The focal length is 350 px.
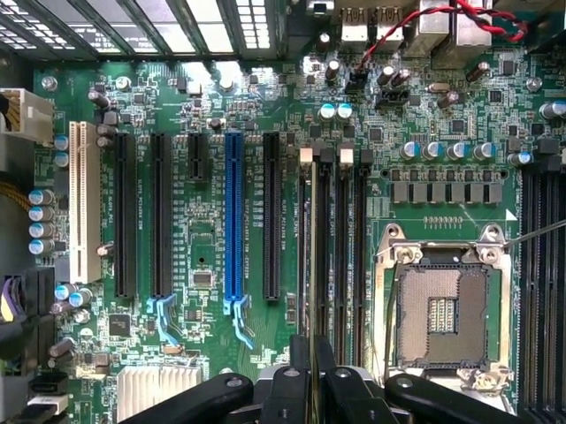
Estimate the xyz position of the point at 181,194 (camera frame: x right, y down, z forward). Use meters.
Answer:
(-0.057, -0.012, 0.196)

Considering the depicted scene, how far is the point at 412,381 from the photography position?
0.10m

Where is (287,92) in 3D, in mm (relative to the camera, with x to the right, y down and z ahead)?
(3, -69, 195)

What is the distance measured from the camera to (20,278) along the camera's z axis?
0.17 meters

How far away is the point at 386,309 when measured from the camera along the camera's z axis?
19.4 centimetres

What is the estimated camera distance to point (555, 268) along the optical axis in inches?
7.56

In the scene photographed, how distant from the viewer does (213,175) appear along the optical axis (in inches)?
7.71

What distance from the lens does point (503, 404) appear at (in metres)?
0.19

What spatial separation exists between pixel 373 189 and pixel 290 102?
0.07m

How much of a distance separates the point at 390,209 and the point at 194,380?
0.14 m

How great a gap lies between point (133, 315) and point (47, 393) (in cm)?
6.4

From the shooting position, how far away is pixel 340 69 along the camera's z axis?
0.19 metres

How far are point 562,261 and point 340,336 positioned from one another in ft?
0.43

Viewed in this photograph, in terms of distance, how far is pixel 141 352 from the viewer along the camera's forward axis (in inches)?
7.78
